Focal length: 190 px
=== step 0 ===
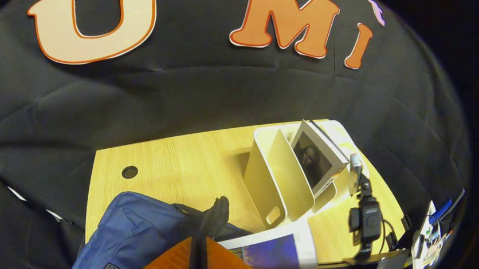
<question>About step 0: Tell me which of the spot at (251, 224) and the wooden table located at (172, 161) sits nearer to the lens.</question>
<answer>the spot at (251, 224)</answer>
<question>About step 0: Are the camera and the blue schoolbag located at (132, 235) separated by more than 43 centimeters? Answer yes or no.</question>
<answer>no</answer>
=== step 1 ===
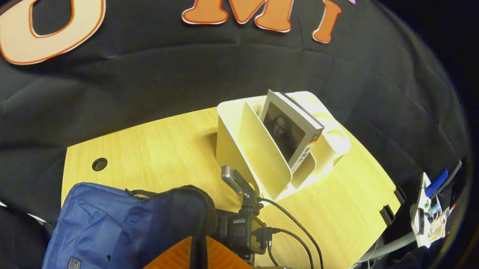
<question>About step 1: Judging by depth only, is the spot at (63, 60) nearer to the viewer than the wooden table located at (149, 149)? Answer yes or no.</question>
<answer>yes</answer>
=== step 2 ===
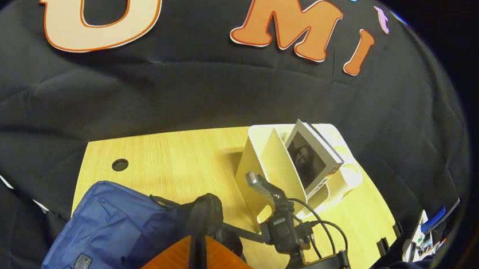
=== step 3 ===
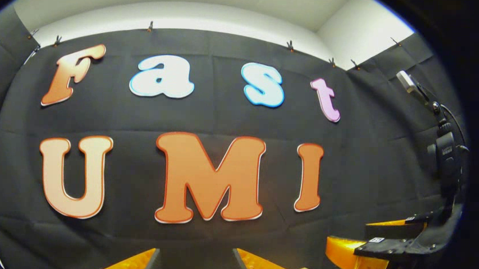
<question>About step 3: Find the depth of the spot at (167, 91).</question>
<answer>53.7 centimeters</answer>
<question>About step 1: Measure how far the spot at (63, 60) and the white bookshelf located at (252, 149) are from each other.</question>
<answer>58.4 centimeters</answer>
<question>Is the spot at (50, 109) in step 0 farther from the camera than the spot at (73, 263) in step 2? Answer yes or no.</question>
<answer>yes</answer>
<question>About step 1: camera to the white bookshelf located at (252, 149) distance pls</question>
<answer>52.5 centimeters</answer>
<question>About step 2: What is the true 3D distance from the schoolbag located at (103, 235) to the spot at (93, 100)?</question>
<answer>44.0 centimeters</answer>
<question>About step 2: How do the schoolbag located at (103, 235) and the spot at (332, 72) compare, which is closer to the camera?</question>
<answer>the schoolbag located at (103, 235)</answer>
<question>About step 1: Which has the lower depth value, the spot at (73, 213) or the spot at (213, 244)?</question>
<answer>the spot at (213, 244)</answer>
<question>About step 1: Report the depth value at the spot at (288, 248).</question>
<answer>36.8 centimeters</answer>
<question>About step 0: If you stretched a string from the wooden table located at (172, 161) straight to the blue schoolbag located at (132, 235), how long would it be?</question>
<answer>35.1 centimeters</answer>
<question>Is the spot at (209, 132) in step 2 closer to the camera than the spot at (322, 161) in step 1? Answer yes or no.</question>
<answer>no</answer>
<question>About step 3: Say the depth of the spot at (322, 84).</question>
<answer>82.5 centimeters</answer>
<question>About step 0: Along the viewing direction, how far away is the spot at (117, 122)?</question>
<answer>51.1 centimeters</answer>
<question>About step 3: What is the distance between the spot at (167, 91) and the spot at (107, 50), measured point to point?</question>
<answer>35.9 centimeters</answer>
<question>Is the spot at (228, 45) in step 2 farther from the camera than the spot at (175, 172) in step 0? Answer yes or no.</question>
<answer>no</answer>
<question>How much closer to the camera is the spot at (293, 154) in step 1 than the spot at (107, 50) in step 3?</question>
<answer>9.6 centimeters</answer>
